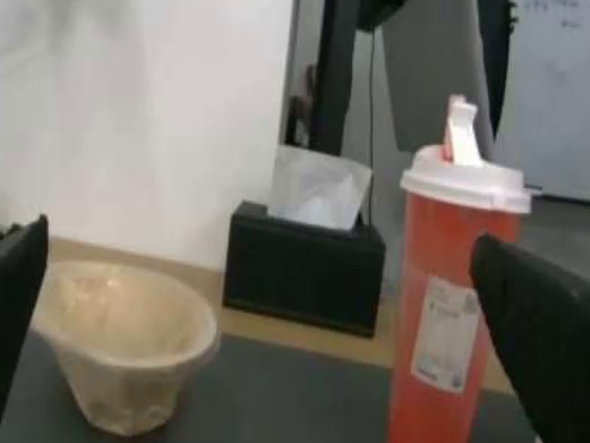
(1) If you stretched a string from pixel 451,415 straight to pixel 509,116, how long would it be?
Solution: approximately 255 centimeters
(2) what's the gap in depth from pixel 90,426 to pixel 205,263
Solution: approximately 47 centimeters
(3) Is the camera more than 91 centimeters away from pixel 58,306? Reply YES or NO.
Solution: NO
(4) How far do you reckon pixel 76,75 is from pixel 58,306?
Solution: approximately 47 centimeters
(5) Which sits in front relative to the camera, pixel 495,34 or pixel 451,415?
Solution: pixel 451,415
(6) Which is more close to camera, pixel 76,75 or pixel 509,116?
Solution: pixel 76,75
(7) I need the actual distance from pixel 90,426 to pixel 495,34, not the on-screen one.
Solution: approximately 178 centimeters
